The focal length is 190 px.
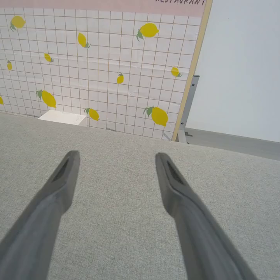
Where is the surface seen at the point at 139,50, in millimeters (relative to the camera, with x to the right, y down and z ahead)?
(-4, -371, 793)

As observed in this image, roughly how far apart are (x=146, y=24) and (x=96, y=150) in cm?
60.4

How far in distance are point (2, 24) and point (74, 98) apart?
0.469m

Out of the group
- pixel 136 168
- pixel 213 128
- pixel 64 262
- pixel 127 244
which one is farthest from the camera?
pixel 213 128

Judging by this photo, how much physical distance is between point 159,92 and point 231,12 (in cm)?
44.5

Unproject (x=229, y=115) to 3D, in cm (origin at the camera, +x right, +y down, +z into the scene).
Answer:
(46.6, -12.9, 109.0)

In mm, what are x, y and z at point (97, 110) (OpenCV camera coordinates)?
(-213, -150, 957)

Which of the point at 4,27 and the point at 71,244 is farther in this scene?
the point at 4,27

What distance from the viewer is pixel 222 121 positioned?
1.111 meters

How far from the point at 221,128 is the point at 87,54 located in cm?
80.9

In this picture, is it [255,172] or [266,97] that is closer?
[255,172]

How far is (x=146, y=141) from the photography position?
437 mm

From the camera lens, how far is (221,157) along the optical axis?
431mm

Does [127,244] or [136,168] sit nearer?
[127,244]

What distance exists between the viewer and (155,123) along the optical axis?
3.129 feet

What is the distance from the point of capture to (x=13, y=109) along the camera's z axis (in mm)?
1013

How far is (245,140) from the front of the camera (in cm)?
115.2

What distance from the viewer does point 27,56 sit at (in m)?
0.851

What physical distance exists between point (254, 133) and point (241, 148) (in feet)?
0.345

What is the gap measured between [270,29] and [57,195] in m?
1.101

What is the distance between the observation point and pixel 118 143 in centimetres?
41.1

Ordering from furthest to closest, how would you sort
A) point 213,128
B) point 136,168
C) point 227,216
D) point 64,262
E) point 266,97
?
1. point 213,128
2. point 266,97
3. point 136,168
4. point 227,216
5. point 64,262

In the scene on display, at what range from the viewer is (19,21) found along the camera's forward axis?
77.2 cm
